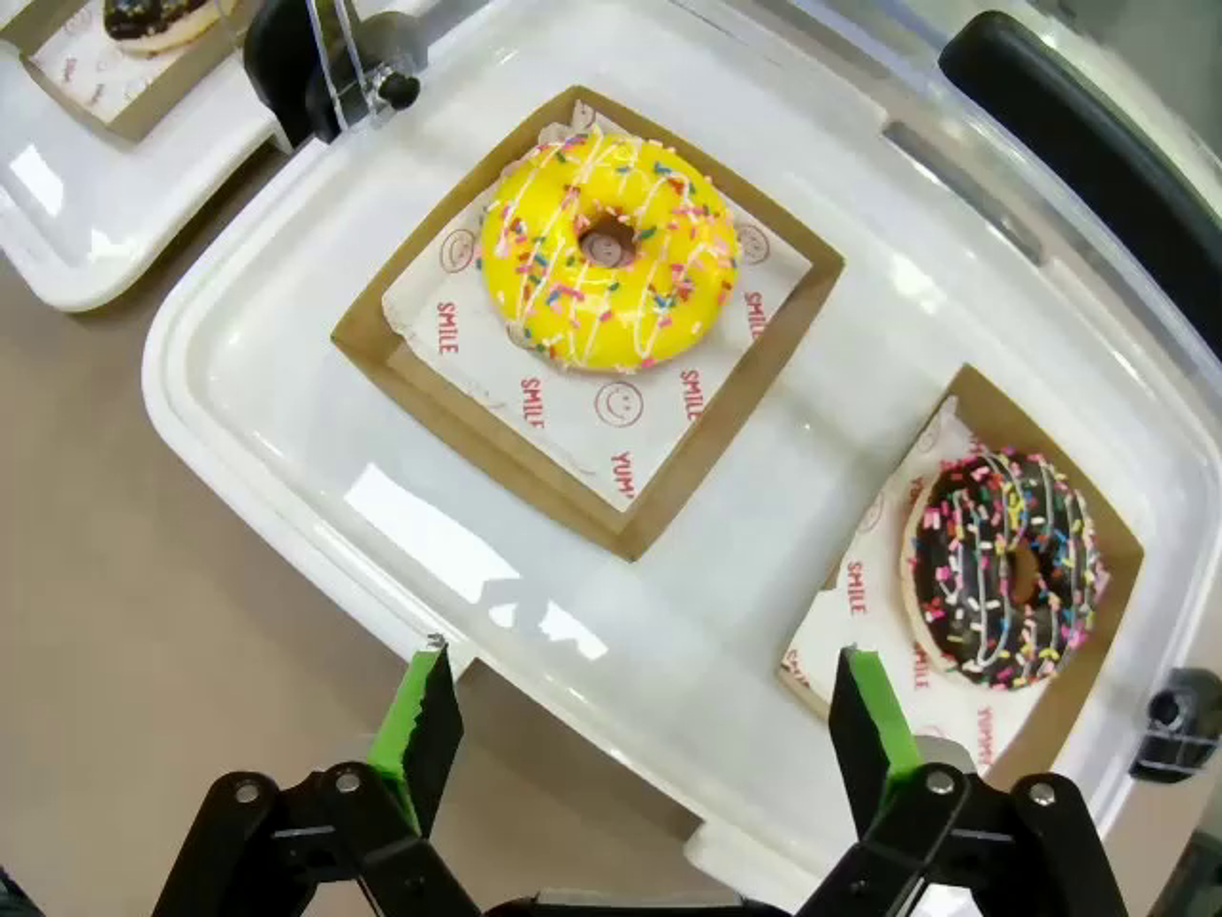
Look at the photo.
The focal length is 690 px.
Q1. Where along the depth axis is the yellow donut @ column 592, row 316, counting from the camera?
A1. 22.8 cm.

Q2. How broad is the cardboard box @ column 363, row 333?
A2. 13.5 cm.

